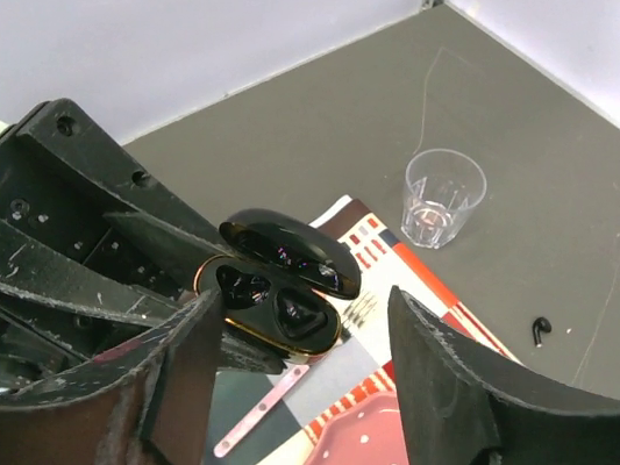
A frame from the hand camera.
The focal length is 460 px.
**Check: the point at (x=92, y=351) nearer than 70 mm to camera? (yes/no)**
No.

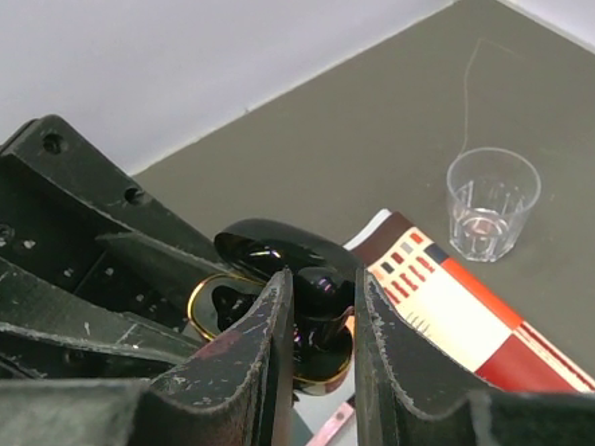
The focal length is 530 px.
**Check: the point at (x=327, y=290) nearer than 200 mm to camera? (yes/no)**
Yes.

